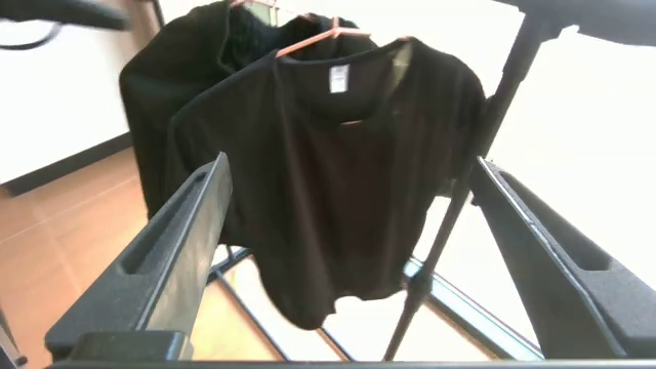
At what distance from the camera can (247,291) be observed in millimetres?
1361

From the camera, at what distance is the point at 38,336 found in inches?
47.82

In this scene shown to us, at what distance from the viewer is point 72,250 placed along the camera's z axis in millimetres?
1470

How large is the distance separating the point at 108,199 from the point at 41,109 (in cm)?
54.4

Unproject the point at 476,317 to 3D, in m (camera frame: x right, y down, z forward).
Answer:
(0.576, 0.484, 1.250)

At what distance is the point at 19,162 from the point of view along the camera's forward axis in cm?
167.4

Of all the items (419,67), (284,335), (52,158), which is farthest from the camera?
(52,158)

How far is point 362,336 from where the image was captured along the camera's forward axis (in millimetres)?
1210

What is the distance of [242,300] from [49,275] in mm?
842

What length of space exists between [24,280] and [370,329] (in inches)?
56.61

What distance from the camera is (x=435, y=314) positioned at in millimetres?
1316

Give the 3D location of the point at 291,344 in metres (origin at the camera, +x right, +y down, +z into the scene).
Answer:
(-0.119, 0.566, 1.208)

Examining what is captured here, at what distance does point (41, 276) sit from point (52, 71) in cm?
96.5

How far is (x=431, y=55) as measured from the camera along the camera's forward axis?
345mm

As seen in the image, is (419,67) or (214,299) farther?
(214,299)

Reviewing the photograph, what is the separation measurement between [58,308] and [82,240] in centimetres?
32.6

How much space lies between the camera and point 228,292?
4.432 feet

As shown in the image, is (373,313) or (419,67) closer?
(419,67)

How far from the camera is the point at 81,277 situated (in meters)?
1.38

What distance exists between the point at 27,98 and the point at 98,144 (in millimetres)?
383

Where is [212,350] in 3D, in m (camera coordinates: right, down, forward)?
(-0.405, 0.581, 1.198)

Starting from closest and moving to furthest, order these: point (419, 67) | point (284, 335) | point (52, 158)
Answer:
point (419, 67), point (284, 335), point (52, 158)
